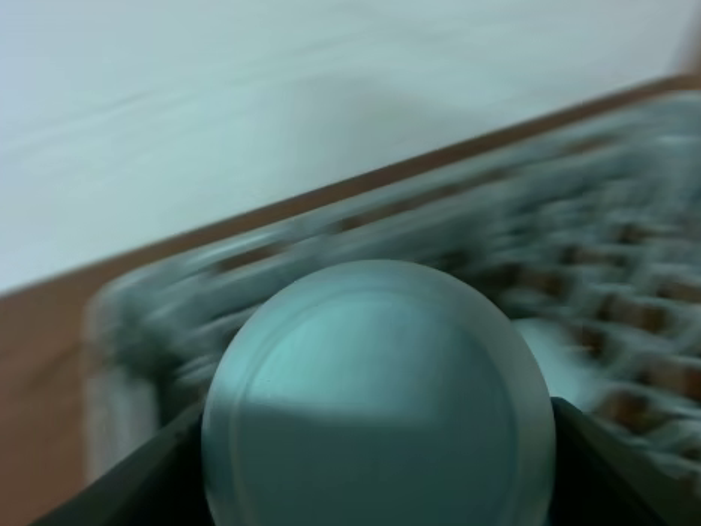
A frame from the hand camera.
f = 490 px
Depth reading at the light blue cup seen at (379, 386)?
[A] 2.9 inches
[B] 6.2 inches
[A]
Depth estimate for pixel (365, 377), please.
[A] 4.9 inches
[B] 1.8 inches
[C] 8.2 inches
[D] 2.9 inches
[D]
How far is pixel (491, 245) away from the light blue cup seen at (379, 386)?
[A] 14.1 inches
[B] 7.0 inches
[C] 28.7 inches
[A]
